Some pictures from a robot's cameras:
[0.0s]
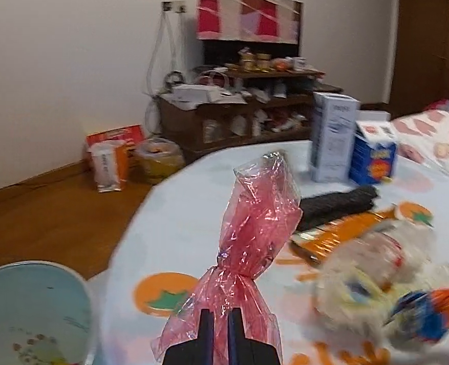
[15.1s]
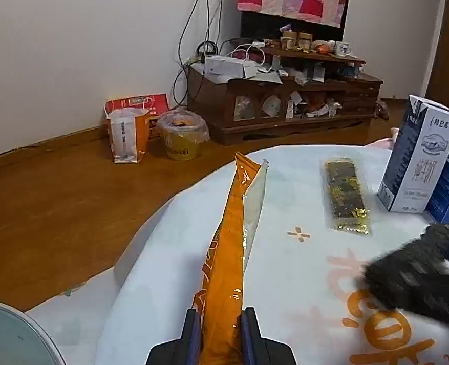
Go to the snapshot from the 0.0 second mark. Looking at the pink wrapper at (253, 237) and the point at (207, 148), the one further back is the point at (207, 148).
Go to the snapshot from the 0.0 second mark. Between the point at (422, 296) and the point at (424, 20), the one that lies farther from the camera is the point at (424, 20).
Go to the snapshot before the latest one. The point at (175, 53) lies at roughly 7 ft from the camera.
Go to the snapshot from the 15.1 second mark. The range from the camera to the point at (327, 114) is 7 ft.
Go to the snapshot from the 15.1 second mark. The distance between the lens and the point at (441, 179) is 1 ft.
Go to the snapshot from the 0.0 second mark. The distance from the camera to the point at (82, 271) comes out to 4 ft.
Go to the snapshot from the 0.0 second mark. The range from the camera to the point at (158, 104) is 7 ft.
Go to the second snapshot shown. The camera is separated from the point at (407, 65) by 10 ft.
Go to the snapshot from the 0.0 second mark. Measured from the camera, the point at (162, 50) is 7 ft away.
